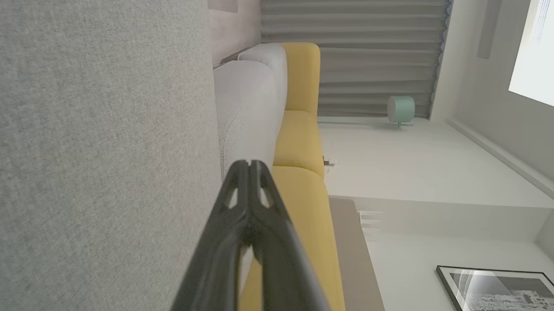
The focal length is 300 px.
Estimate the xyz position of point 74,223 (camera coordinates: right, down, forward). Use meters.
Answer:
(-0.104, 0.036, 0.144)

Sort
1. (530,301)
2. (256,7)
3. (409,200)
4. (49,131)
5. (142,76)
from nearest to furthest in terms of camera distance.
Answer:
(49,131)
(142,76)
(530,301)
(409,200)
(256,7)

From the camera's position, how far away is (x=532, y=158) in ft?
8.209

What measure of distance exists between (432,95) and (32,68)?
4049 millimetres

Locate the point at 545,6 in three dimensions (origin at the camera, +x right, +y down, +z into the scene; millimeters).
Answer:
(2152, -1196, 2452)

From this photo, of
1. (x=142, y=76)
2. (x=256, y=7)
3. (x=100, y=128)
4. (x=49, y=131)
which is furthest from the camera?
(x=256, y=7)

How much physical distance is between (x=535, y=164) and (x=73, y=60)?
10.353 feet

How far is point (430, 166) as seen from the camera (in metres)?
2.539

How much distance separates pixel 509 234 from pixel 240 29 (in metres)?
2.370

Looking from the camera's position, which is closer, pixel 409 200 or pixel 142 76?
pixel 142 76

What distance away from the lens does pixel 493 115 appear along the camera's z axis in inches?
118.28

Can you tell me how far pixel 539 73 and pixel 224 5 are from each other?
258.1cm

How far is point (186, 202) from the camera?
0.940 ft

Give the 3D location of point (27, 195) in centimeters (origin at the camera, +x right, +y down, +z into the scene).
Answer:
(-10.8, 1.8, 11.8)

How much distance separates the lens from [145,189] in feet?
0.689

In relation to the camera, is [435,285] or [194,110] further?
[435,285]

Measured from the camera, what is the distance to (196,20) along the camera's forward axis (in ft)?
1.059

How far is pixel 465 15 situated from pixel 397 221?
2505 mm

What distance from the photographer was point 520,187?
7.298 ft

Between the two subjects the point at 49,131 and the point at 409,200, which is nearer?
the point at 49,131

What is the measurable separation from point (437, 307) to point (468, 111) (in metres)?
2.500

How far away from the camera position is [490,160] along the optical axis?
8.697 feet

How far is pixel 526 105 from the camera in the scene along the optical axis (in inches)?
101.98
